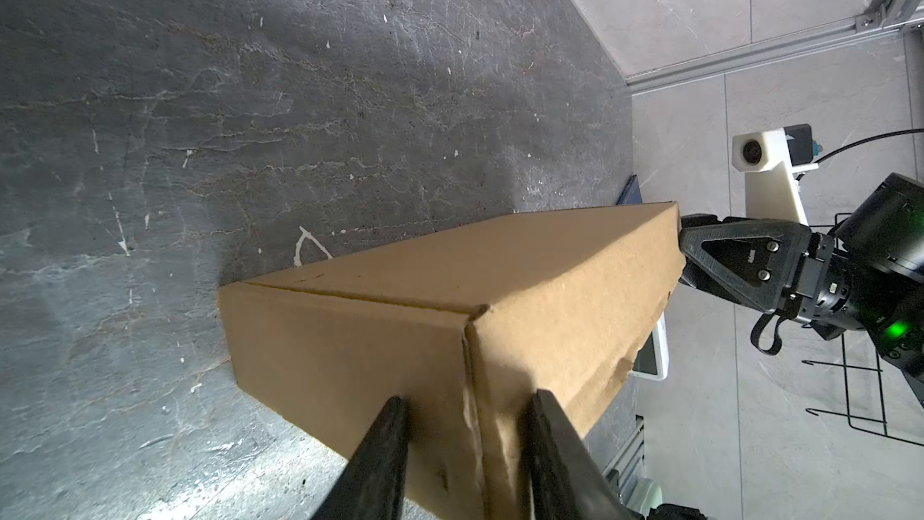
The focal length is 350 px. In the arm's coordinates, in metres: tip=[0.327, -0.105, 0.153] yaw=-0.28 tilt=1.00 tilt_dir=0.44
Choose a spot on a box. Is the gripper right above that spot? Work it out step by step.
Box: at (456, 310)
Where the gripper would land: (465, 420)
Offset right in the image ≈ -0.010 m
Offset up in the image ≈ 0.028 m
Image right, in the arm's axes = (cos(yaw), sin(yaw)) = (cos(-0.28), sin(-0.28)) = (0.961, -0.276)
Image up, in the arm's axes = (-sin(yaw), cos(yaw)) = (0.276, 0.961)
Move = offset right × image right + offset up × image up = -0.010 × (0.961, -0.276) + 0.028 × (0.276, 0.961) = (-0.002, 0.030) m
Goal = tip + move = (0.327, -0.105) + (-0.002, 0.030) = (0.325, -0.075) m
Distance to move = √((-0.002)² + 0.030²) = 0.030 m
Lined up (within 0.02 m)? 0.030 ≥ 0.02, so no
